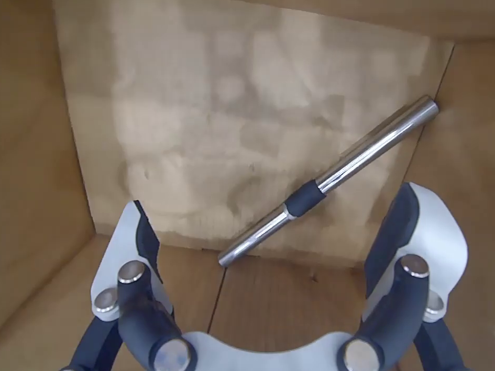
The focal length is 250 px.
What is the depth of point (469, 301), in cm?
13.2
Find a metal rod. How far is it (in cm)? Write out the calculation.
Pixel: (370, 151)
Edge pixels: (219, 261), (434, 100)
Size in pixels = sqrt((434 - 219)^2 + (261 - 100)^2) = 269 px
Physical size: about 22.7 cm
Depth = focal length * physical size / size in pixels = 250 * 22.7 / 269 = 21.1 cm
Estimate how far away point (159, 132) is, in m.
0.208
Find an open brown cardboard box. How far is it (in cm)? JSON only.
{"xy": [9, 149], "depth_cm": 16.6}
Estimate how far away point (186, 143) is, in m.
0.211
